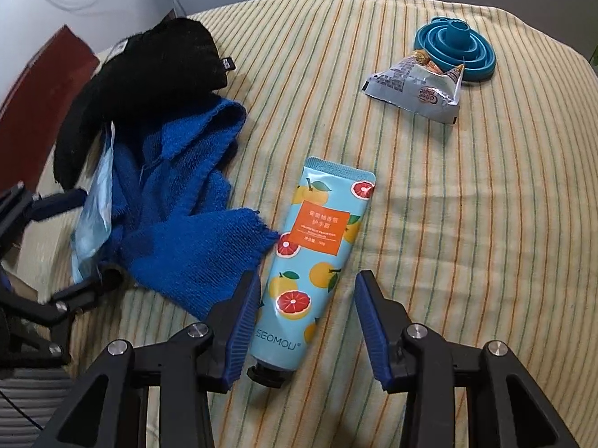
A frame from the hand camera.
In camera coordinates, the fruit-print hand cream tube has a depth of 0.119 meters.
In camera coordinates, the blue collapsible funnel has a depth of 0.146 meters.
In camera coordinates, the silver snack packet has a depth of 0.136 meters.
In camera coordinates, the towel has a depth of 0.141 meters.
